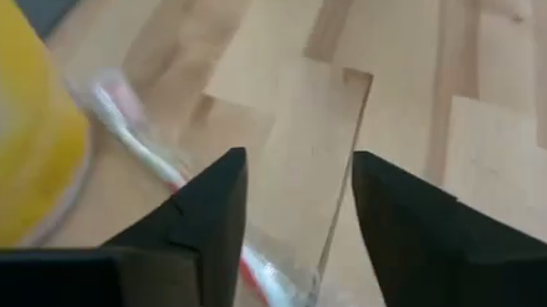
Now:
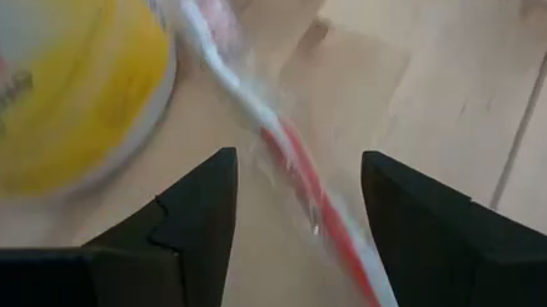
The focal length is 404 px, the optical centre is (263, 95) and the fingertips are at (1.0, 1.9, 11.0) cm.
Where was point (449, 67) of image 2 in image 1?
[300, 123]
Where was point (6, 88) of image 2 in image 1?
out of view
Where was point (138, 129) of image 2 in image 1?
[66, 197]
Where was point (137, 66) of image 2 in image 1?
[65, 146]
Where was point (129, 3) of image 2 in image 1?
[61, 98]
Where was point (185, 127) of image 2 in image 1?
[104, 190]
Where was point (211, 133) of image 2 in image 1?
[126, 192]
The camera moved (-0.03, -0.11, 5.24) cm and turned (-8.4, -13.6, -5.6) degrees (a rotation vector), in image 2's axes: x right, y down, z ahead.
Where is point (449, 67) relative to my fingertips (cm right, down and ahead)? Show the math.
Match in image 1: (300, 123)
Lens distortion: small
With the camera's turn undone = (300, 123) rotated by (8.4, 13.6, 5.6) degrees = (401, 72)
Disparity in x = 401 − 449 = -48 px
Pixels from centre = 401 − 263 = 138 px
Depth = (focal length × move right − pixels from centre × move ahead) ÷ disparity = (404 × (-0.03) − 138 × 5.24) ÷ (-48) = (-12.12 − 723.12) ÷ (-48) = -735.24 ÷ (-48) = 15.3 cm
Right of the camera = (x − centre x) × depth ÷ focal length = (449 − 263) × 15.3 ÷ 404 = 7.0 cm
Down from the camera = (y − centre y) × depth ÷ focal length = (67 − 95) × 15.3 ÷ 404 = -1.1 cm
Offset = (right, down, depth) − fingertips = (7.0, -1.1, 15.3) − (1.0, 1.9, 11.0) = (6.0, -3.0, 4.3) cm
Between the fingers? no
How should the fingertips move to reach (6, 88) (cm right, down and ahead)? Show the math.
Match in image 1: out of view, so can't triangulate
Depth by eye ≈ 9.7 cm
Right of the camera = (x − centre x) × depth ÷ focal length = (6 − 263) × 9.7 ÷ 404 = -6.2 cm
Down from the camera = (y − centre y) × depth ÷ focal length = (88 − 95) × 9.7 ÷ 404 = -0.2 cm
Offset = (right, down, depth) − fingertips = (-6.2, -0.2, 9.7) − (1.0, 1.9, 11.0) = (-7.2, -2.1, -1.3) cm
Between the fingers? no
